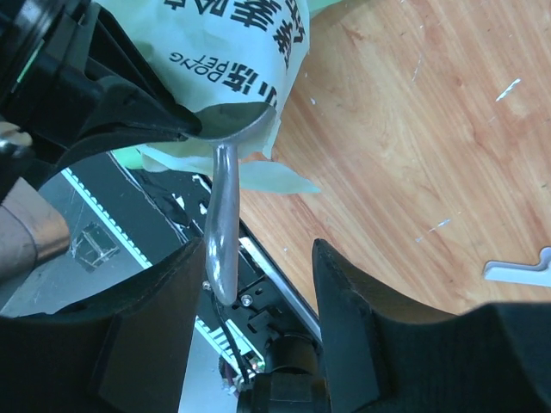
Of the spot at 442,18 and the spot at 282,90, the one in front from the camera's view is the spot at 282,90.
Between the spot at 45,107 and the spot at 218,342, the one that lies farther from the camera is the spot at 218,342.
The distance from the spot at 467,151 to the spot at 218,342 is 364 millimeters.
